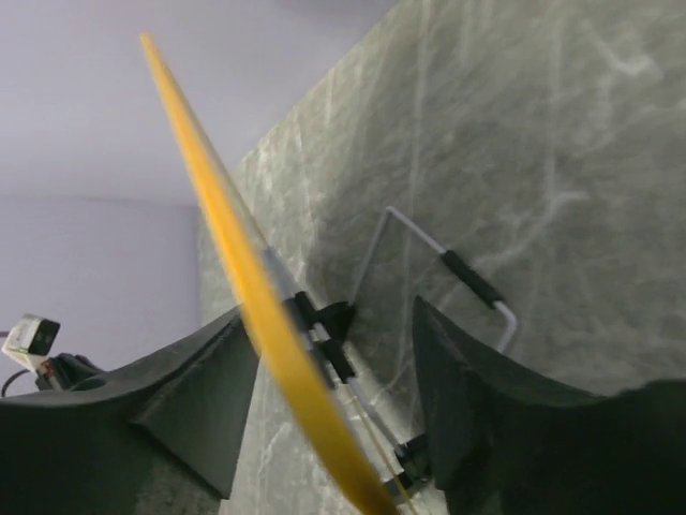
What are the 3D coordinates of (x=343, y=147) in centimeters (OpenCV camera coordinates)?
(-0.8, -10.7, 41.7)

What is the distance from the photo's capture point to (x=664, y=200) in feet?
0.609

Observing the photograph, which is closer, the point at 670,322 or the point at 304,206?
the point at 670,322

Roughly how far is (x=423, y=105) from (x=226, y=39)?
20.5 cm

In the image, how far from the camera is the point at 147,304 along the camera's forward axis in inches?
35.89

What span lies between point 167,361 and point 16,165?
2.605 ft

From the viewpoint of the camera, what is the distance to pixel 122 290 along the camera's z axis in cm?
89.1

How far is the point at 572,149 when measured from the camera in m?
0.221

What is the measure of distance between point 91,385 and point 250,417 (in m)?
0.637

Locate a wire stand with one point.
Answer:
[473, 280]

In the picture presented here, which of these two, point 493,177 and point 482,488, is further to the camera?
point 493,177

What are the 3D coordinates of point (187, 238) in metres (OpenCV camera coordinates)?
(-0.380, -0.039, 0.972)

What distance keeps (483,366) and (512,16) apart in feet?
0.805

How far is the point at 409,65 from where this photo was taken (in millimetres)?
331

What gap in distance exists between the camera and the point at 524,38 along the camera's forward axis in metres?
0.245

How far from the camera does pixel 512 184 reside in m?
0.252

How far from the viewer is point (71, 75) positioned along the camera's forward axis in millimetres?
432

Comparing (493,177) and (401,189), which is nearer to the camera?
(493,177)
